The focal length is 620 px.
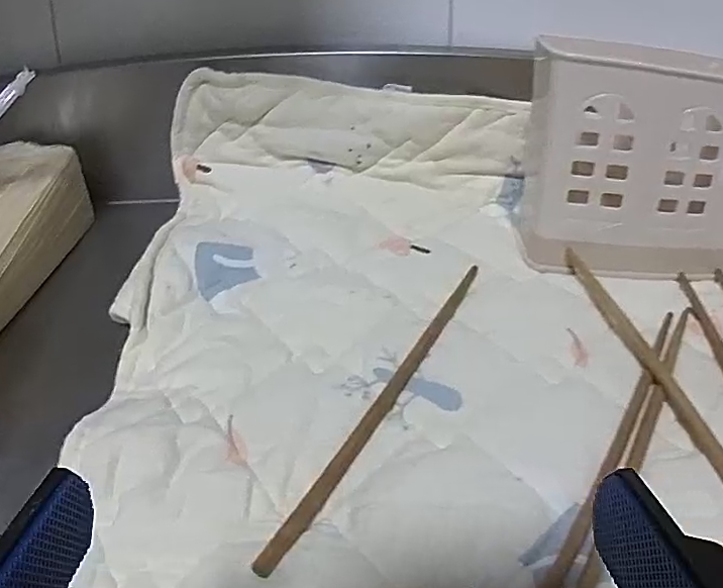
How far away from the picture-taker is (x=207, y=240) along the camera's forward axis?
389 mm

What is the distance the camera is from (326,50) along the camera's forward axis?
45.1cm

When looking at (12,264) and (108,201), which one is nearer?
(12,264)

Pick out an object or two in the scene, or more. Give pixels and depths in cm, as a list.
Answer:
- torn plastic wrap [14, 213]: 37.3 cm
- steel counter [125, 243]: 44.5 cm

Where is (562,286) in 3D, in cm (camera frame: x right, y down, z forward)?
(12.8, -0.5, 38.2)

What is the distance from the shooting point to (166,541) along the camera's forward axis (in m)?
0.223

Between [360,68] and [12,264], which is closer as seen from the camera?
[12,264]

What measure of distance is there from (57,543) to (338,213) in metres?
0.367

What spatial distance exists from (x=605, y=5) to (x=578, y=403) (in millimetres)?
332

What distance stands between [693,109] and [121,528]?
0.371 metres

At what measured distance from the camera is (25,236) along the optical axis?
372mm

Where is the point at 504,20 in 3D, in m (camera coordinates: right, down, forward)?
(0.114, -0.215, 0.449)

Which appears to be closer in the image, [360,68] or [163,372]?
[163,372]

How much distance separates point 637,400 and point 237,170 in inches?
12.68

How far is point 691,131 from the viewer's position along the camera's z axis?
331 millimetres

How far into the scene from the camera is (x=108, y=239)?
45.2 centimetres

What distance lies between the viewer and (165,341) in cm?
32.6

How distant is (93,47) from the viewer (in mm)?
462
